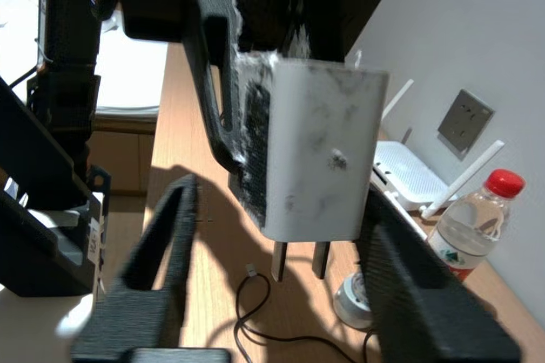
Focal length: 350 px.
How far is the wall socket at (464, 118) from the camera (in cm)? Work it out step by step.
Physical span ≈ 9.5 cm
Edges: (449, 141), (478, 100)
Span in the image = √((478 − 449)² + (141 − 100)²) = 50 px
Distance = focal length × physical span / span in the image = 350 × 9.5 / 50 = 66.5 cm
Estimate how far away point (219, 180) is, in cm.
63.0
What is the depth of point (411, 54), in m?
0.846
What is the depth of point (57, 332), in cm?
23.1
